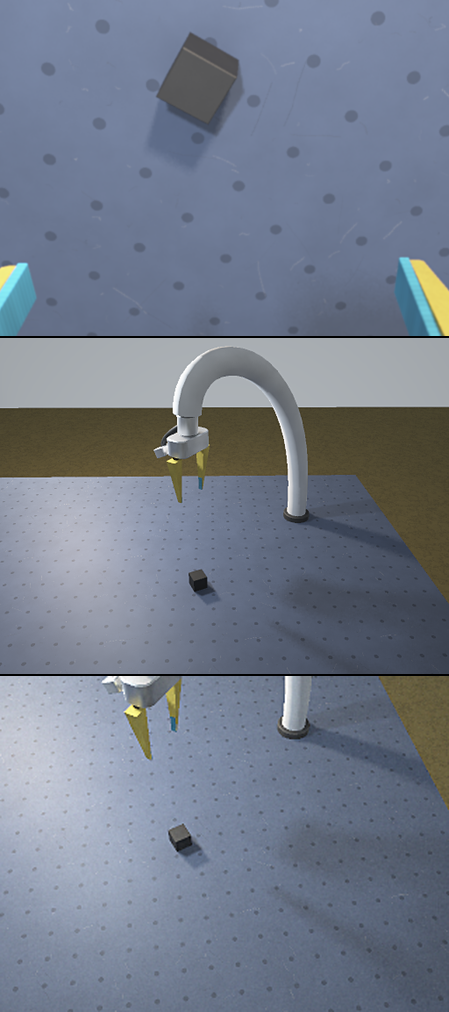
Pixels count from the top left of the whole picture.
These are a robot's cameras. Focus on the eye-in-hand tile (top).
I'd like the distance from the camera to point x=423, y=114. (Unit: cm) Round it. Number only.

37

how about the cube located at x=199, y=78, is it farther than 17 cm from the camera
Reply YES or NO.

YES

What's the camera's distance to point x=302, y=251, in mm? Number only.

434

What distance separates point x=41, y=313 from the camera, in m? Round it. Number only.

0.48

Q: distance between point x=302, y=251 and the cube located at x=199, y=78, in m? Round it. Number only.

0.19

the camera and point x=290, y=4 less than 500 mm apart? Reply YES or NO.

YES

